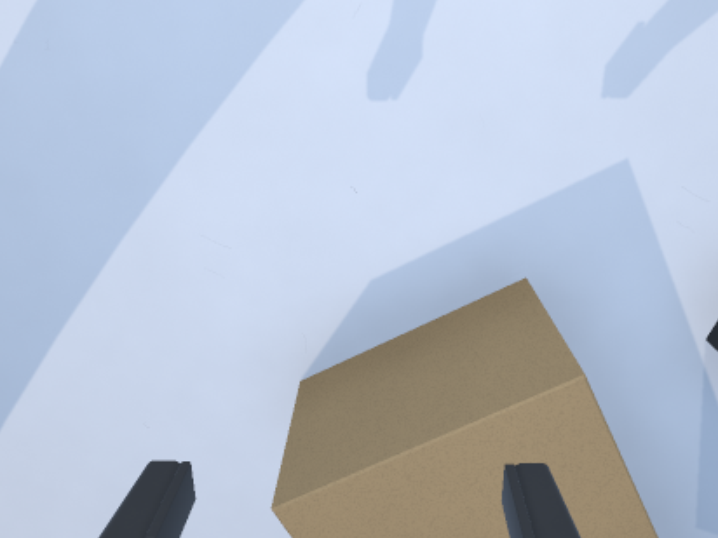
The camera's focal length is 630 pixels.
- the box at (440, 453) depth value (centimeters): 20
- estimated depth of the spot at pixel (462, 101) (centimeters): 24
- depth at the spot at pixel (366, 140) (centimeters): 25
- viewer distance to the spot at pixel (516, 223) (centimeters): 26
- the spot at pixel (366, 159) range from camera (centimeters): 25
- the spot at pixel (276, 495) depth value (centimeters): 22
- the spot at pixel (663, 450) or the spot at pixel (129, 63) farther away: spot at pixel (663, 450)
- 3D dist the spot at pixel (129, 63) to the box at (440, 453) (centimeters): 18
